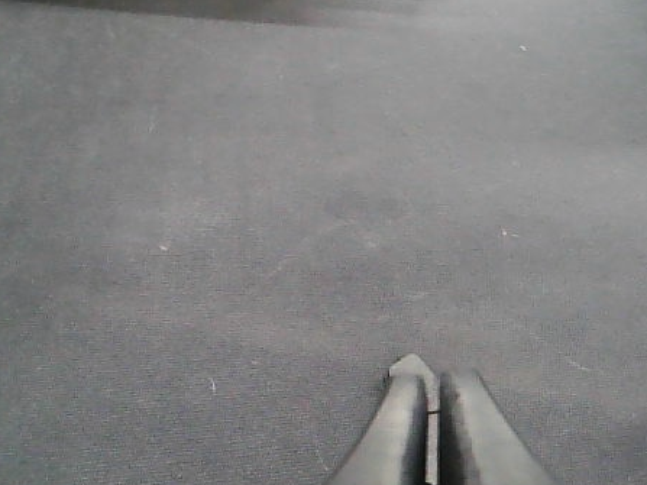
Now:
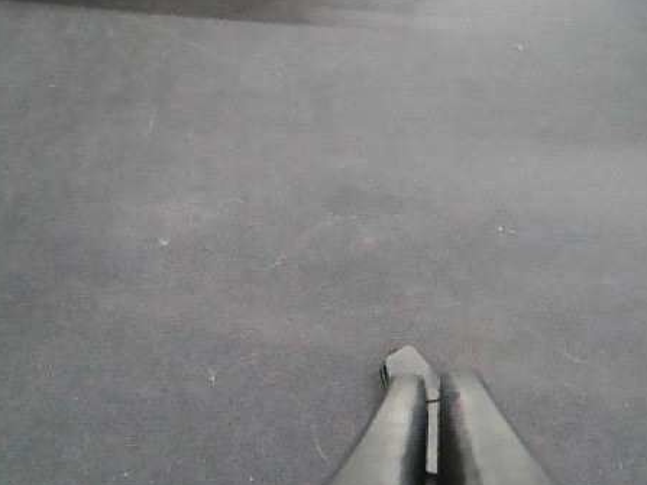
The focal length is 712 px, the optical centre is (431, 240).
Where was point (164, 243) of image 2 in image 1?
[164, 249]
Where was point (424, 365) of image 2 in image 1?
[428, 374]
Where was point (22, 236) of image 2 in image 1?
[19, 242]
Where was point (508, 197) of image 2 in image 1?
[513, 201]
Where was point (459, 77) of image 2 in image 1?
[462, 78]
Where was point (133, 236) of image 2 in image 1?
[133, 242]
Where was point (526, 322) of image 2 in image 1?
[531, 329]
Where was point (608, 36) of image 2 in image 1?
[612, 37]
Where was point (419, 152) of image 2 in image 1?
[422, 155]
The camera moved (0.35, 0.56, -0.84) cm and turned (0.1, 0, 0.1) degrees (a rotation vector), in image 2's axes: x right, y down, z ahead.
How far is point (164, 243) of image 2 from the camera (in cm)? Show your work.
In image 1: (164, 249)
Lens distortion: small
Corrected for the turn = (164, 249) rotated by (-0.1, 0, -0.1) degrees = (164, 251)
Disparity in y = 251 - 243 = 8 px, too small to triangulate
Depth ~ 54.1 cm
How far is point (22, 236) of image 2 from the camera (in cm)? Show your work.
In image 1: (19, 242)
Lens distortion: small
Corrected for the turn = (19, 242) rotated by (-0.1, 0, -0.1) degrees = (19, 244)
Disparity in y = 244 - 236 = 8 px, too small to triangulate
Depth ~ 52.3 cm
